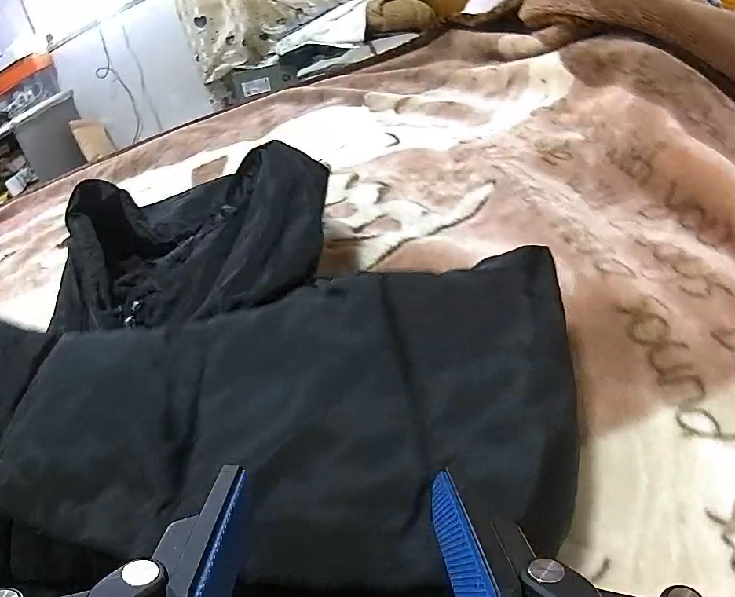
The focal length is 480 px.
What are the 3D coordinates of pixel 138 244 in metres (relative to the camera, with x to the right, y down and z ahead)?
(-0.221, -0.057, 0.436)

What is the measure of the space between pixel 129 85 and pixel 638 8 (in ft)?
6.014

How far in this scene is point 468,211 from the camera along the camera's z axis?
0.431m

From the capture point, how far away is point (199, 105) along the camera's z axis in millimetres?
1757

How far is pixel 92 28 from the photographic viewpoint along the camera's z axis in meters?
1.502

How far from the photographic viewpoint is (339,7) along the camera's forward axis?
4.772 ft

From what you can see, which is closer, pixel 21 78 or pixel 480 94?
pixel 480 94

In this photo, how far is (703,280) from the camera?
28.2cm

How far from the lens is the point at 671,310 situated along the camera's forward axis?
0.269 meters

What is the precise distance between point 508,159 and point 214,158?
1.657 feet

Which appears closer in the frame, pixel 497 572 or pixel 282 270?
pixel 497 572

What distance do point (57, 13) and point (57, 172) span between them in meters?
0.728

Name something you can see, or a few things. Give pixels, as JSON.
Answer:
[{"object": "black puffer jacket", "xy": [280, 397]}]

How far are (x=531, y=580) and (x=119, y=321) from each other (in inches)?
14.41

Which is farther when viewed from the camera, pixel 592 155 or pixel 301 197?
pixel 592 155

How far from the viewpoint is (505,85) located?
67.8 cm

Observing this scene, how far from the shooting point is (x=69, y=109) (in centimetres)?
160.4

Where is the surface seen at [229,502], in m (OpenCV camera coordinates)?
(-0.029, 0.043, 0.095)
